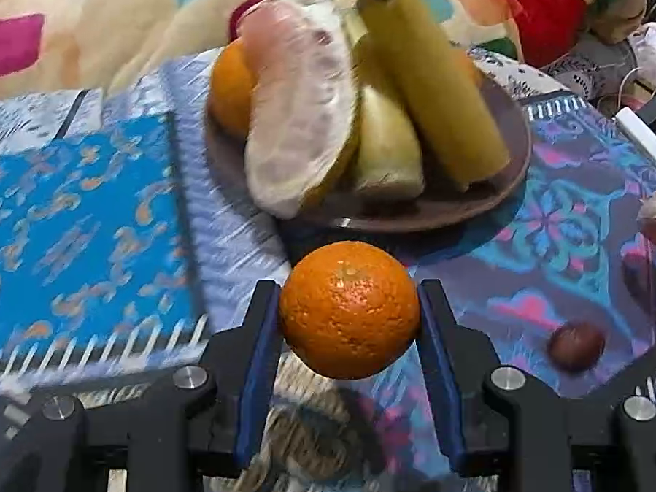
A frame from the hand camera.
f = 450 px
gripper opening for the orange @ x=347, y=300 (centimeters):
3
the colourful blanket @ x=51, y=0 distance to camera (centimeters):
42
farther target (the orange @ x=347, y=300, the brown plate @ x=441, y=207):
brown plate
